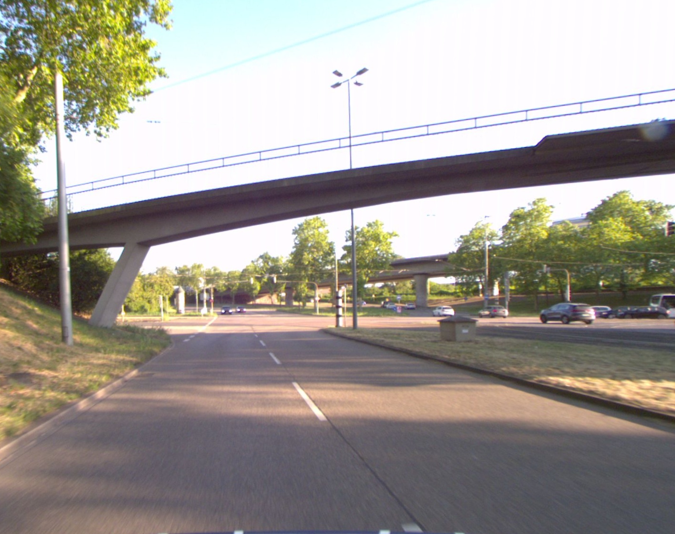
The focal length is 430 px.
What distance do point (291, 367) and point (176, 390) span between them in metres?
4.42

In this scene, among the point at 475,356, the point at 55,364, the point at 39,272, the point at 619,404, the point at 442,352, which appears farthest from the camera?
the point at 39,272

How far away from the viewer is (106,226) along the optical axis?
1827cm

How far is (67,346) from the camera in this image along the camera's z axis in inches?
452

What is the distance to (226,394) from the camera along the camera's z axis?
794 cm

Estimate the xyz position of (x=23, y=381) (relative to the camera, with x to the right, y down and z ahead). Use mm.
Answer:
(-5799, 2076, 6729)

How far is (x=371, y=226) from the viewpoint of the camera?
81.5m

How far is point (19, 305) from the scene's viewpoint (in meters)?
13.9

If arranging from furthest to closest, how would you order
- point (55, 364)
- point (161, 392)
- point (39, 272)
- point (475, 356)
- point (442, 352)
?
point (39, 272) > point (442, 352) > point (475, 356) > point (55, 364) > point (161, 392)

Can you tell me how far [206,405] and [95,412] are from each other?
1.91m

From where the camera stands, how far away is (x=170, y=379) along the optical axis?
9539mm

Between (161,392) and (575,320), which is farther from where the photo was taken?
(575,320)

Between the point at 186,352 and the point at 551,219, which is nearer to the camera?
the point at 186,352

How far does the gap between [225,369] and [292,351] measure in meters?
5.61

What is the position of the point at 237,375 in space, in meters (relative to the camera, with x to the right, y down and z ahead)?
(-2.53, 2.68, 10.31)

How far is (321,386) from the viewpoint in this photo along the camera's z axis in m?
9.29

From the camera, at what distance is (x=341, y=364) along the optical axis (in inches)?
508

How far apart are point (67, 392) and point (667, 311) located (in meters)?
67.4

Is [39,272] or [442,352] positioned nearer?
[442,352]

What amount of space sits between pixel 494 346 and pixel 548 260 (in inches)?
2330

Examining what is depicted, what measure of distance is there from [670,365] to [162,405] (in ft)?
38.8

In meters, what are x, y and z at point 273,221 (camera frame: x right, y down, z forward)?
(-2.82, -1.87, 17.99)

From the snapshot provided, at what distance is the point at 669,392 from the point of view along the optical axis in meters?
8.65
